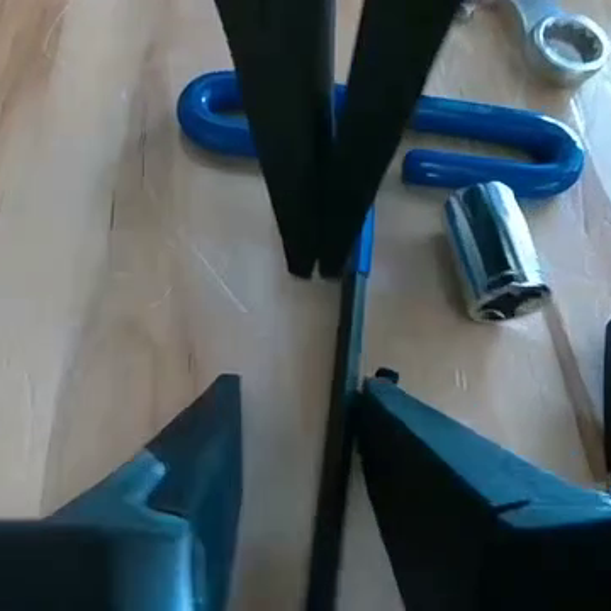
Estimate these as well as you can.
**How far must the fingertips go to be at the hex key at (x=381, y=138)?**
51 mm.

